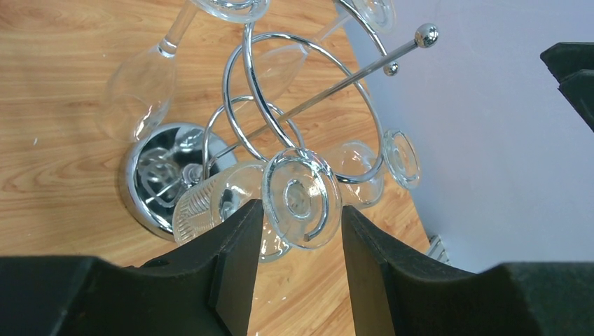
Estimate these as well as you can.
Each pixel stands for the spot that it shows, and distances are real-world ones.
Point x=426, y=238 and point x=571, y=141 are 364 millimetres apart.
Of point x=190, y=112 and point x=220, y=312, the camera is farther from point x=190, y=112.
Between point x=535, y=97 and point x=448, y=199, the nearer to the camera turns out to be point x=535, y=97.
Given point x=571, y=141 and point x=426, y=238, the farther one from the lens is point x=426, y=238.
The picture puts point x=326, y=191 at a depth of 175 millimetres.
The actual distance between point x=190, y=112 and point x=448, y=199 is close to 667 millimetres.
